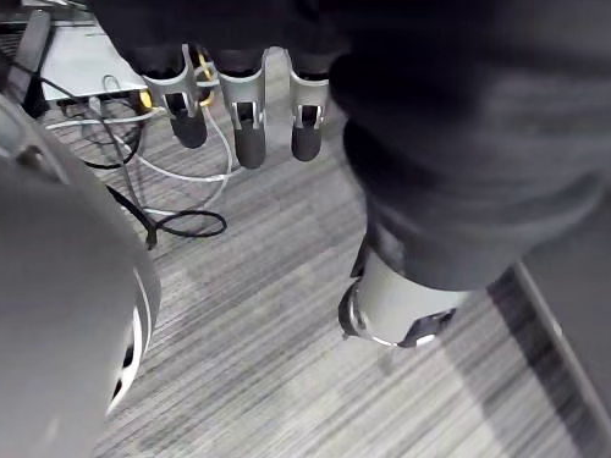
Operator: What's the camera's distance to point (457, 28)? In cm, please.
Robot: 6.3 centimetres
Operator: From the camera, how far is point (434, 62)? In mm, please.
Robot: 70 millimetres
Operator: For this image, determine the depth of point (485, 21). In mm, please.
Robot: 60 millimetres
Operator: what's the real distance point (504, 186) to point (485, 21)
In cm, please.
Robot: 4.0 centimetres
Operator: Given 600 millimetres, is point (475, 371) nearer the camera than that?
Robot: no
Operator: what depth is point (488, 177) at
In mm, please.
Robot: 84 millimetres
